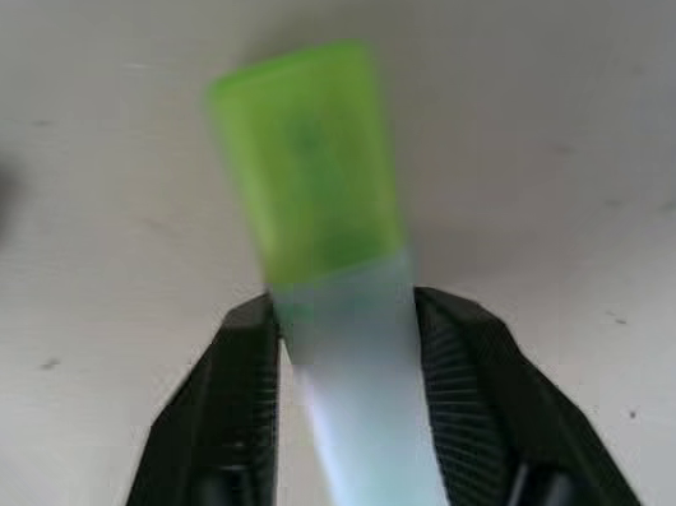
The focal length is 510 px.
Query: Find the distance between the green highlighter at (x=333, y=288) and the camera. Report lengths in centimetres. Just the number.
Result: 8.2
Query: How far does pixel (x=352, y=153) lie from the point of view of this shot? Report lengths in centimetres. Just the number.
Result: 7.7
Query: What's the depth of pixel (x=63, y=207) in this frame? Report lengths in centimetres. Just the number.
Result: 8.9
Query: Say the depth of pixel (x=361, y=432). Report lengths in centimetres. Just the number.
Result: 9.1
